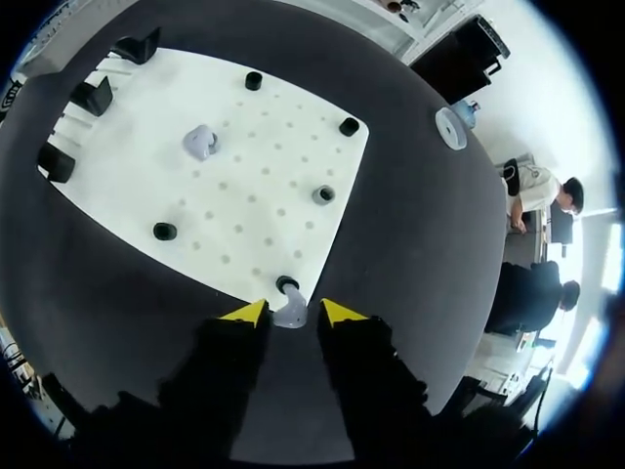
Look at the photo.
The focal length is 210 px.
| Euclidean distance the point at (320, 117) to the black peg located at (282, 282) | 4.8 inches |
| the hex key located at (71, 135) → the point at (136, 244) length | no hex key visible |
